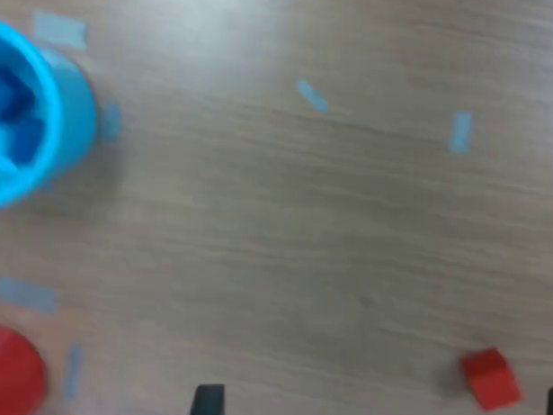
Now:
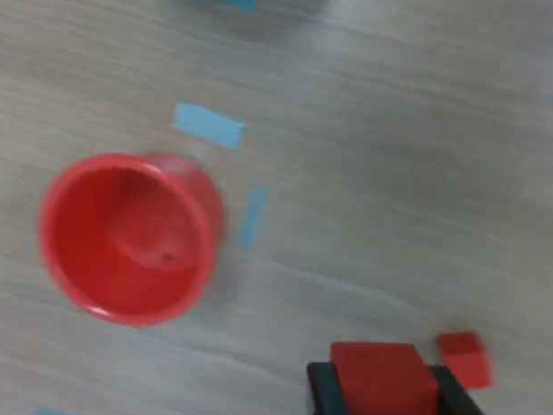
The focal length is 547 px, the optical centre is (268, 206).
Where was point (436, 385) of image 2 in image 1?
moved
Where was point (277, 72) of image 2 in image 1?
[82, 246]
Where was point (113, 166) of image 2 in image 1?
out of view
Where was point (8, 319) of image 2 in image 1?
out of view
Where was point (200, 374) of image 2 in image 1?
out of view
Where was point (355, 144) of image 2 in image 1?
[164, 301]
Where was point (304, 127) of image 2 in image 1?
[115, 291]
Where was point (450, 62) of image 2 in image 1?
[232, 224]
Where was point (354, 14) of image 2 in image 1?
[142, 191]
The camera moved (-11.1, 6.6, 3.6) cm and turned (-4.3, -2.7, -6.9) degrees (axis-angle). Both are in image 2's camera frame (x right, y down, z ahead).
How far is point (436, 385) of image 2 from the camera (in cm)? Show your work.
In image 1: it moved, so can't triangulate
Estimated depth ≈ 14.2 cm
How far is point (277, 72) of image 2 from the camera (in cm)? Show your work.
In image 1: (82, 246)
Lens distortion: small
With the camera's turn undone = (82, 246) rotated by (4.3, 2.7, 6.9) degrees = (110, 184)
Disparity in x = 110 − 277 = -167 px
Pixels from centre = 110 − 268 = -158 px
Depth = (focal length × move right − pixels from centre × move ahead) / disparity = (547 × (-11.1) − (-158) × 3.6) / (-167) = (-6071.7 − (-568.8)) / (-167) = -5502.9 / (-167) = 33.0 cm
